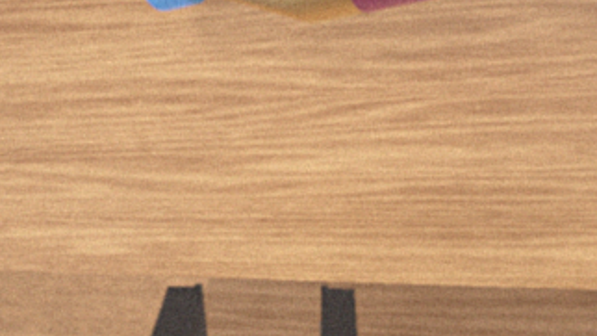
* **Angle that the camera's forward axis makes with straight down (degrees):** 41
